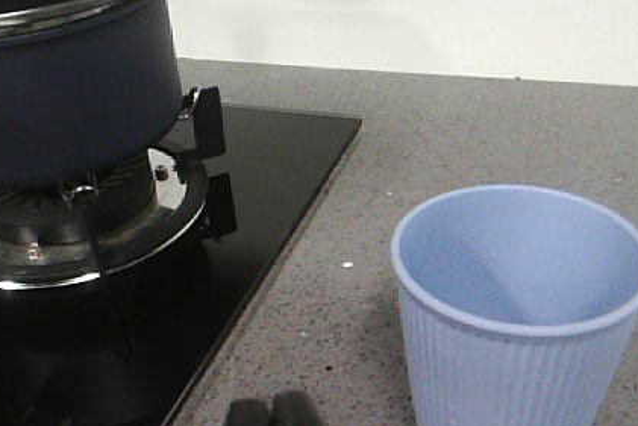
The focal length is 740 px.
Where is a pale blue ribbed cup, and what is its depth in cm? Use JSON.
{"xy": [529, 281], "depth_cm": 28.9}
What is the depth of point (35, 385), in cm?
36.3
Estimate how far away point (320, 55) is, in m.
0.661
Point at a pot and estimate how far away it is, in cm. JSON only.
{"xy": [28, 59], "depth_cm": 35.4}
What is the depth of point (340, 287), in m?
0.409
